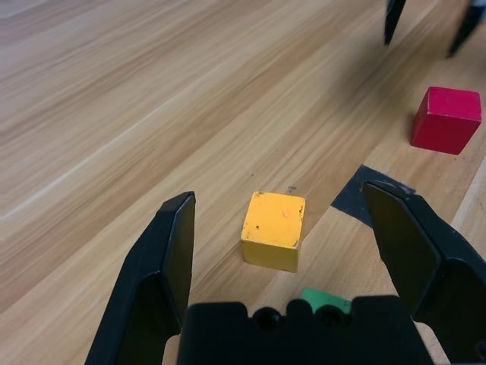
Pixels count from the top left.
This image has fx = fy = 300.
<question>In camera terms, the target is the red block at column 448, row 118: what left/right, up/down and forward/back move should the yellow block at column 270, row 235 make to get there? A rough figure will do.</question>
<answer>147 mm right, then 85 mm up, then 48 mm forward.</answer>
<question>Does the width of the yellow block at column 270, row 235 exceed 57 mm?</question>
<answer>Nope.</answer>
